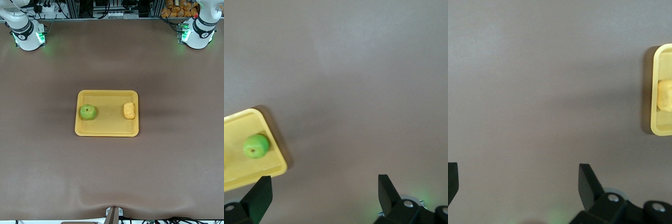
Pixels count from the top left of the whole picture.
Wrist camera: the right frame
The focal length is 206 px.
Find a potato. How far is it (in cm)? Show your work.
Position in the image: (670, 94)
Opposite edges: (670, 79), (670, 111)
Span in pixels = 111 - 79 = 32 px
Physical span ~ 8.8 cm
Distance = focal length * physical span / span in pixels = 206 * 8.8 / 32 = 56.7 cm
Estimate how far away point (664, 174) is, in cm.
62.9
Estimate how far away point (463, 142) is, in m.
0.611
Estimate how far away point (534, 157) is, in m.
0.620
